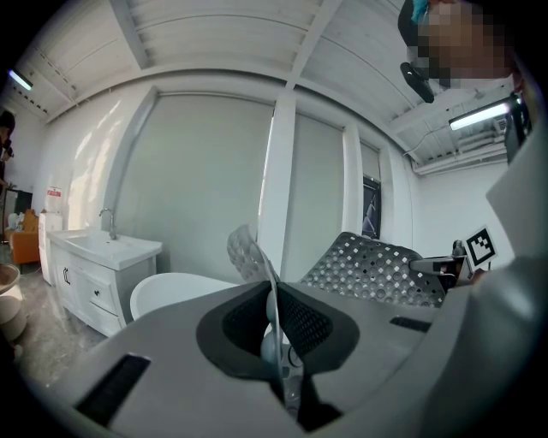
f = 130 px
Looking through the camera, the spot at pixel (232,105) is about one hundred thirteen centimetres away.
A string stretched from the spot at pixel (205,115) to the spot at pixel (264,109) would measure sixty-five centimetres.
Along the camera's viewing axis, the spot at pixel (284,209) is one hundred fourteen centimetres out.
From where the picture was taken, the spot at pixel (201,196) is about one hundred five centimetres away.
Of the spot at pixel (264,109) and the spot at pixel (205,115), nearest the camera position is the spot at pixel (205,115).
